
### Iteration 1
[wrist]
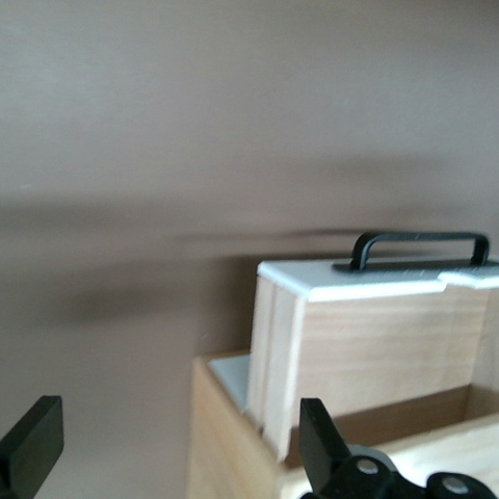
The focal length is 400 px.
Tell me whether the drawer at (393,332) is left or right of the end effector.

right

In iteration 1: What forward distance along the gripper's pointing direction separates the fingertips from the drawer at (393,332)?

27 cm


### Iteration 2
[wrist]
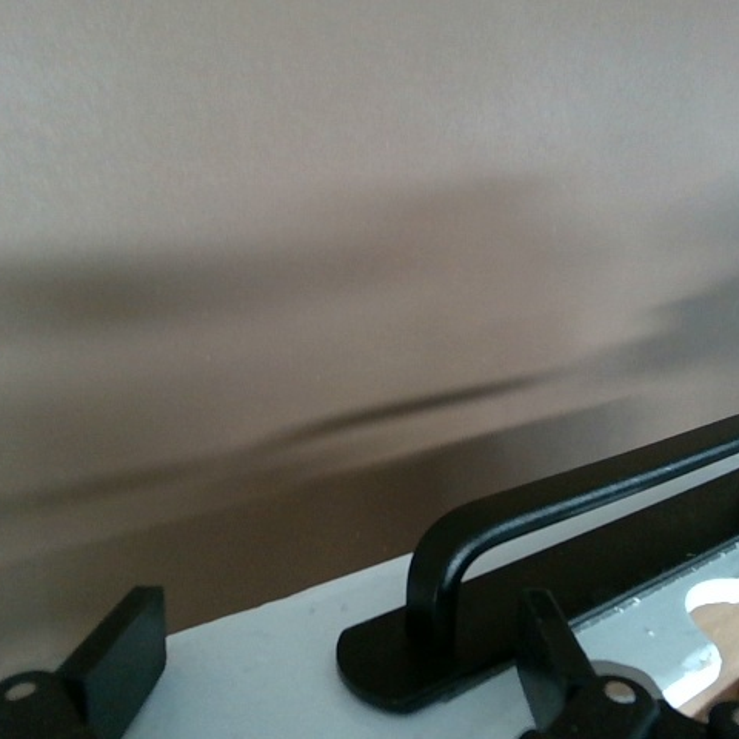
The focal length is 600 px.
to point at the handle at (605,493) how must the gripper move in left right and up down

7 cm to the right, 3 cm up

